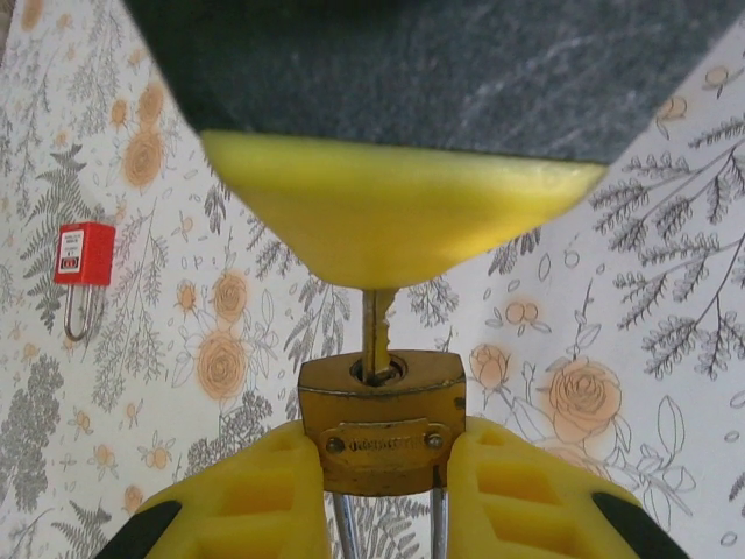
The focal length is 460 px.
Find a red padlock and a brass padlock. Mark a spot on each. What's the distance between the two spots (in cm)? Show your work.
Red padlock: pixel (86, 243), depth: about 32.3 cm
Brass padlock: pixel (384, 437), depth: about 7.9 cm
Difference in the image plane: about 21.6 cm
Depth difference = 32.3 - 7.9 = 24.4 cm
Straight-line distance = sqrt(difference in the image plane^2 + depth difference^2) = sqrt(21.6^2 + 24.4^2) = 32.6 cm
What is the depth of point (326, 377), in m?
0.08
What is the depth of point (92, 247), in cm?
32.5
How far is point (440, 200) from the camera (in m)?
0.04
